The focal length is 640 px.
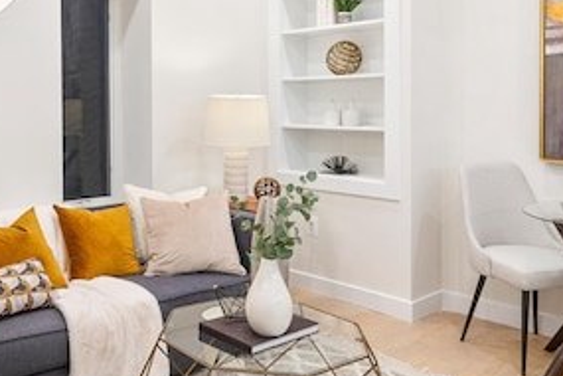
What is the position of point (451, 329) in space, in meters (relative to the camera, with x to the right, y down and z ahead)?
(0.90, 0.76, 3.87)

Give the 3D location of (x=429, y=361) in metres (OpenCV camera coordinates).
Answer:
(0.68, 0.82, 3.39)

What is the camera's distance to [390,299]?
403 cm

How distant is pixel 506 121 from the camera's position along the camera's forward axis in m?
3.87

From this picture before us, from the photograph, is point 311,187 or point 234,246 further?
point 311,187

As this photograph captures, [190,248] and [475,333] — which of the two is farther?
[475,333]

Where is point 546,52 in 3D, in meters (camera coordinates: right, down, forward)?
(1.36, -0.73, 3.65)

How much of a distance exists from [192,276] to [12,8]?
1642 mm

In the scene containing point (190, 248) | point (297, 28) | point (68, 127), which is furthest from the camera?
point (297, 28)

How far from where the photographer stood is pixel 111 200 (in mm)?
3654

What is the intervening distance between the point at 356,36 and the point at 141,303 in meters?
2.43

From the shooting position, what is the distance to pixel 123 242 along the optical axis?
3098mm

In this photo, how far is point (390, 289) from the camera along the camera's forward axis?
13.3ft

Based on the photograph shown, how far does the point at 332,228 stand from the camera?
4.27 m

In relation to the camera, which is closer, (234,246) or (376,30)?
(234,246)

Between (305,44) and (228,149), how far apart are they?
100 cm

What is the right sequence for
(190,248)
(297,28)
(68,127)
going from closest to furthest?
(190,248) < (68,127) < (297,28)

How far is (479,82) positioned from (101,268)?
7.89 ft

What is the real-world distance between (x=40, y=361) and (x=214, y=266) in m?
1.07

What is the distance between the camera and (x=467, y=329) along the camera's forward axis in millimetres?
3695

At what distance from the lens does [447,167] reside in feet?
13.4

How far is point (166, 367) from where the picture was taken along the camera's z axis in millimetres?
2742

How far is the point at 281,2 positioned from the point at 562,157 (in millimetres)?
1949
